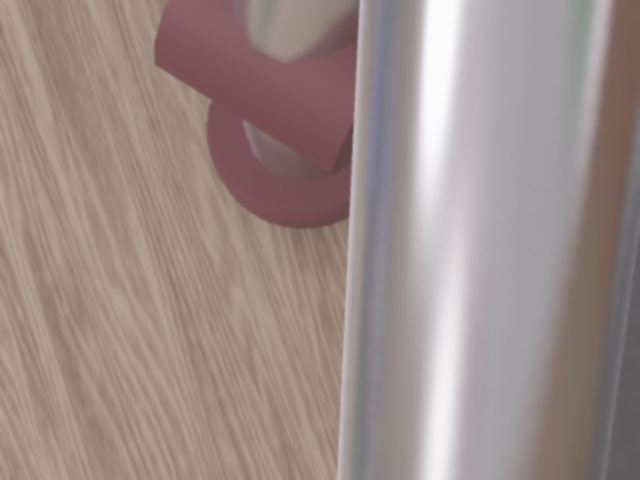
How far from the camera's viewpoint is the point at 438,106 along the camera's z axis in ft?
0.70

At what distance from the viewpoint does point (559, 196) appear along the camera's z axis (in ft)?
0.70

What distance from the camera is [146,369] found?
640 millimetres

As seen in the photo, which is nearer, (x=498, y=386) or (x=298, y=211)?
(x=498, y=386)

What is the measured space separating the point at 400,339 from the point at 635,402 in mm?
1189

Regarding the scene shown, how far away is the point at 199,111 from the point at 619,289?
1.508ft

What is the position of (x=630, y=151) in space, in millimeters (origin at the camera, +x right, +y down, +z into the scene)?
(63, -18, 221)

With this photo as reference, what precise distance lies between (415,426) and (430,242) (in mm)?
42

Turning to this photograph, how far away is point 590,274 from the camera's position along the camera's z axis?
0.22 m

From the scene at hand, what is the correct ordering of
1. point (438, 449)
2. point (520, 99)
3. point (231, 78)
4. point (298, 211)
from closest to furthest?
1. point (520, 99)
2. point (438, 449)
3. point (231, 78)
4. point (298, 211)

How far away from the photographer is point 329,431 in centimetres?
63.4

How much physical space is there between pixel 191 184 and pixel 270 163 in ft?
0.26

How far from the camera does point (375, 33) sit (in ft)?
0.73

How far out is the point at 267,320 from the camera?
0.64m

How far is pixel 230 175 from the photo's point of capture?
62.1 cm

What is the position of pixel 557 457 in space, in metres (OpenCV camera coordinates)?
(0.051, 0.047, 0.236)

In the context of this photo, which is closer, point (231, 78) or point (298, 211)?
point (231, 78)

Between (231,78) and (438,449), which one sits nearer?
(438,449)

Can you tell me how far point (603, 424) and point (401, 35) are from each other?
9.9 cm

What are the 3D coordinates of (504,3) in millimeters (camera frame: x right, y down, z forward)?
(34, -44, 202)

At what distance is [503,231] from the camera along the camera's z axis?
0.22 m

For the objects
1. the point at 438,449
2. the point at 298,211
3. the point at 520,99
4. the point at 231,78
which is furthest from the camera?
the point at 298,211

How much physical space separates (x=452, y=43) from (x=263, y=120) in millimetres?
260
